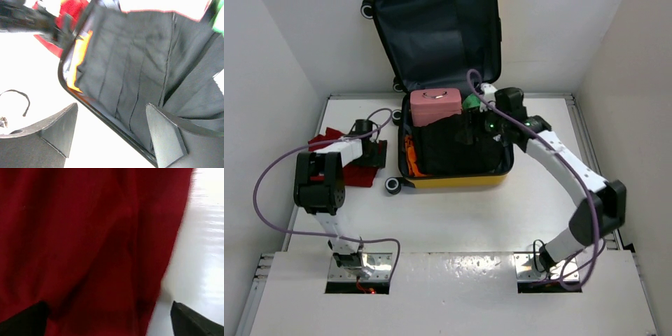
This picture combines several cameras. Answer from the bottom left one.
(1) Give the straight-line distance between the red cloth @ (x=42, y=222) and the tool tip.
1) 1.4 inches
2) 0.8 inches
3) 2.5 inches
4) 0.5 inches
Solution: 3
